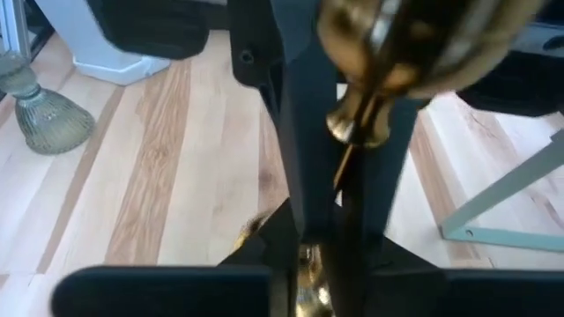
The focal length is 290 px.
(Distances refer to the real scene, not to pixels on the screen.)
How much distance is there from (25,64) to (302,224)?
0.328 meters

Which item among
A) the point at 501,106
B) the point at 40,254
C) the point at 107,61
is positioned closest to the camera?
the point at 501,106

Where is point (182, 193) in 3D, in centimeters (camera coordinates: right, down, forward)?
(-10.2, 3.3, 29.2)

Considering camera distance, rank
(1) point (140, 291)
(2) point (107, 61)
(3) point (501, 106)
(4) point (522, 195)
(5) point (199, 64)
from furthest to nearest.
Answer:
(5) point (199, 64) → (2) point (107, 61) → (4) point (522, 195) → (3) point (501, 106) → (1) point (140, 291)

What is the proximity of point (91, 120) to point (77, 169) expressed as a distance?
6.7 cm

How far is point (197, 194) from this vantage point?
11.53 inches

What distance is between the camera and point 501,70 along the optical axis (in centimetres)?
10.1

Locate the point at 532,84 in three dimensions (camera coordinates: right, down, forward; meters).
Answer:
(0.090, -0.027, 0.103)

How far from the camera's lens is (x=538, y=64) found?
0.093 meters

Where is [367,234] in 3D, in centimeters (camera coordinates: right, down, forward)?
(2.1, 1.8, 7.1)

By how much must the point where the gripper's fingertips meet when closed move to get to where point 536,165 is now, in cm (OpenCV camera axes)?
(14.4, -1.6, 6.5)

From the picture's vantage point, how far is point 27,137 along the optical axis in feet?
1.014

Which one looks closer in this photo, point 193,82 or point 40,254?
point 40,254

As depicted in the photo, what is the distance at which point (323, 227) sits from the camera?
0.244 feet

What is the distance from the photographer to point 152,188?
0.294 meters

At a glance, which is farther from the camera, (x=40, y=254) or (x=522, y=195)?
(x=522, y=195)

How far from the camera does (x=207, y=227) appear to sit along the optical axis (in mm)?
272

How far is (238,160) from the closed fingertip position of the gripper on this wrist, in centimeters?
21.9

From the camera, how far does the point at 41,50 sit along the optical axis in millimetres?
422

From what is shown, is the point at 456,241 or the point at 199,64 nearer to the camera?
the point at 456,241

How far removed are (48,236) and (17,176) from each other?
0.088 meters

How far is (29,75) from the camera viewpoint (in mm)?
271

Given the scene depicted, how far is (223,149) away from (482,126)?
0.326 metres

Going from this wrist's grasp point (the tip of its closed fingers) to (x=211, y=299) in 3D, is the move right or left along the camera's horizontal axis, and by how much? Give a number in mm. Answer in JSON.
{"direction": "left", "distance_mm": 20}

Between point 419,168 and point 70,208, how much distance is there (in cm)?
36.3

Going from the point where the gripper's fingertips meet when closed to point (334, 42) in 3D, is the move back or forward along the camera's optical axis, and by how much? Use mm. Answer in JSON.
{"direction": "back", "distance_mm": 53}

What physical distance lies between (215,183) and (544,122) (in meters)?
0.424
